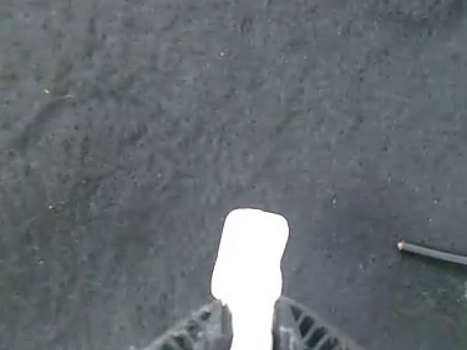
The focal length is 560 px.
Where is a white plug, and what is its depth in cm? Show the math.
Location: (248, 265)
Edge pixels: (211, 287), (277, 298)
Apparent size = √((277 − 211)² + (298 − 287)²) = 67 px
Physical size ≈ 1.7 cm
Depth = focal length × physical size ÷ apparent size = 560 × 1.7 ÷ 67 = 14.2 cm
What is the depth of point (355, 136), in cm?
18.4
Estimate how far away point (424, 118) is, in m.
0.185
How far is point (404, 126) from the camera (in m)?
0.184
